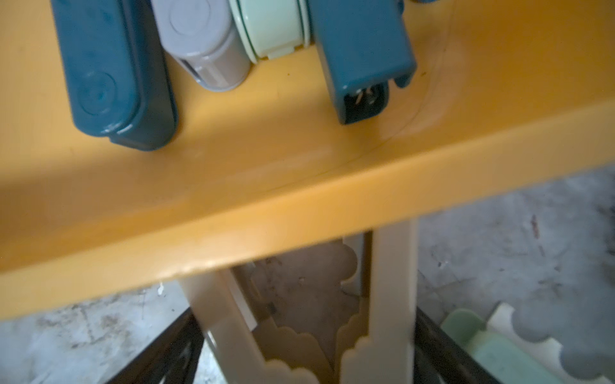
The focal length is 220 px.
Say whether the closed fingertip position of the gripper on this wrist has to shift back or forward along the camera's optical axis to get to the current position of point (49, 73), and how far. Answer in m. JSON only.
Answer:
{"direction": "forward", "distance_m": 0.025}

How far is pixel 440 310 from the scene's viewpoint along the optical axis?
94 millimetres

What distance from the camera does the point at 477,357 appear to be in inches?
2.94

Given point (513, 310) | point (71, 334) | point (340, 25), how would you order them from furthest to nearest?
point (71, 334) → point (513, 310) → point (340, 25)

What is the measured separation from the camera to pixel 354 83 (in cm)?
7.0

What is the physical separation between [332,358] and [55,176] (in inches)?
6.69

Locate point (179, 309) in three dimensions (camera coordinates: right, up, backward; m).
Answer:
(-0.063, -0.056, -0.109)

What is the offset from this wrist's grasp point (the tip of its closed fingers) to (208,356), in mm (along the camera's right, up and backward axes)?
(-48, -26, -11)

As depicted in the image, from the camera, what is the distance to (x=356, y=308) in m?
0.098

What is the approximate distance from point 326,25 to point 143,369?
11.2cm

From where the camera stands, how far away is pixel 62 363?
116mm

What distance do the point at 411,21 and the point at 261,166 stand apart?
9.5 cm

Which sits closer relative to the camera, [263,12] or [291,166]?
[263,12]

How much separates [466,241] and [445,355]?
4.8cm

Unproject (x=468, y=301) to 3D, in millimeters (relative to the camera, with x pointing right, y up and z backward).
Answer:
(72, -45, -93)

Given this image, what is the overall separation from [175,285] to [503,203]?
15.8 cm

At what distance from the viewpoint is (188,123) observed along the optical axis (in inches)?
4.32

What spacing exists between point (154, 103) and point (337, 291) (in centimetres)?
11.3

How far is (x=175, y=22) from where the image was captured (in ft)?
0.263

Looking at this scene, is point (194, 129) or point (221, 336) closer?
point (221, 336)

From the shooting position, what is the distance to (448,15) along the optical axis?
98 millimetres

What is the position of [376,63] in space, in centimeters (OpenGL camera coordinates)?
(2.4, 3.8, -6.9)

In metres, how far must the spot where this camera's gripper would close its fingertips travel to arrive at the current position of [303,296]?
0.008

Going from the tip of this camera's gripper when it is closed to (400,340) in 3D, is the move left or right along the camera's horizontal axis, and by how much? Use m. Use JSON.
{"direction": "right", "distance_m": 0.031}

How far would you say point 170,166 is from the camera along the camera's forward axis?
0.360 ft

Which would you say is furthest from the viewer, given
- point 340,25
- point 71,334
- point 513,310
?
point 71,334
